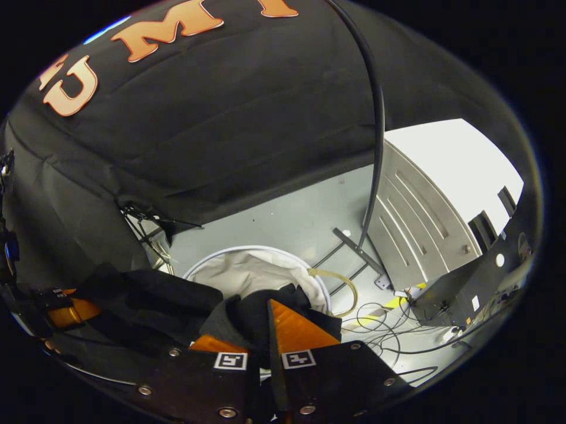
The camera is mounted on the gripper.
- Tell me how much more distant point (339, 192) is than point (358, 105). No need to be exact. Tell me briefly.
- That's about 31 cm.
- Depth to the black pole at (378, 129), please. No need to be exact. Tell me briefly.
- Roughly 29 cm from the viewpoint.
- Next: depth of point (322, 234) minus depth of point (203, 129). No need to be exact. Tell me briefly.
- 28 cm farther.
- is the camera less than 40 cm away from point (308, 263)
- No
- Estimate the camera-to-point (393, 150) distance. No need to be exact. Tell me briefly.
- It's roughly 40 cm from the lens.
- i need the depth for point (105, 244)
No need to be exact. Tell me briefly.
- Point (105, 244) sits about 63 cm away.
